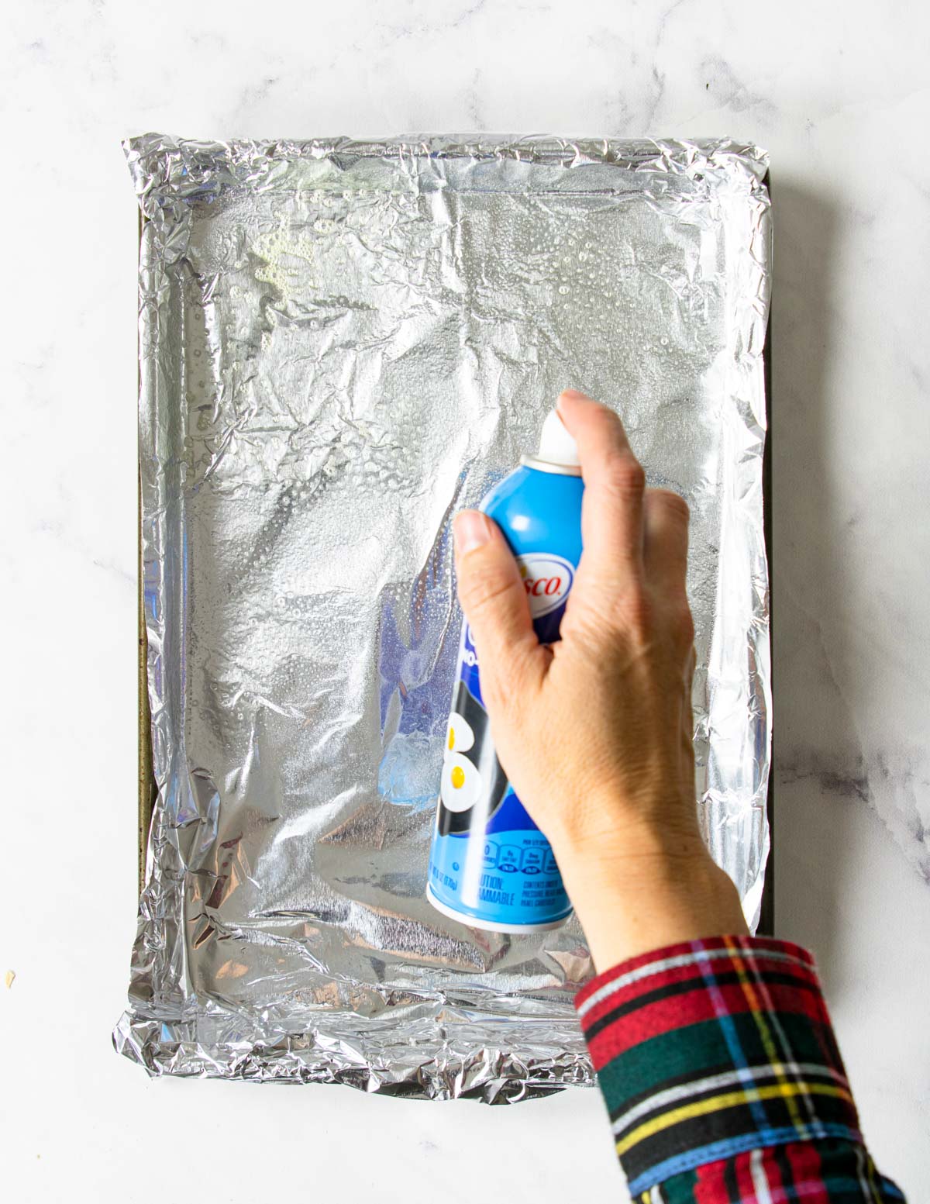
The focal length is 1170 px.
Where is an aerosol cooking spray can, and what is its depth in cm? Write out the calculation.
Pixel: (473, 775)
Edges: (480, 927), (552, 411)
Size in pixels = √((552 − 480)² + (927 − 411)²) = 521 px
Real size ≈ 22.2 cm
Distance = focal length × real size ÷ size in pixels = 1170 × 22.2 ÷ 521 = 49.9 cm
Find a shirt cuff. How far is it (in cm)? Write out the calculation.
Pixel: (714, 1055)
Edges: (592, 1055), (838, 1055)
Size in pixels = 838 − 592 = 246 px
Real size ≈ 8.2 cm
Distance = focal length × real size ÷ size in pixels = 1170 × 8.2 ÷ 246 = 39.0 cm
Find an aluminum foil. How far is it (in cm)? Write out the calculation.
Pixel: (346, 561)
Edges: (302, 1074), (490, 143)
Size in pixels = √((490 − 302)² + (1074 − 143)²) = 950 px
Real size ≈ 48.2 cm
Distance = focal length × real size ÷ size in pixels = 1170 × 48.2 ÷ 950 = 59.4 cm
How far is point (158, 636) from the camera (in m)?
0.584
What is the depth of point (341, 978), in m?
0.597
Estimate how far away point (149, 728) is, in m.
0.586
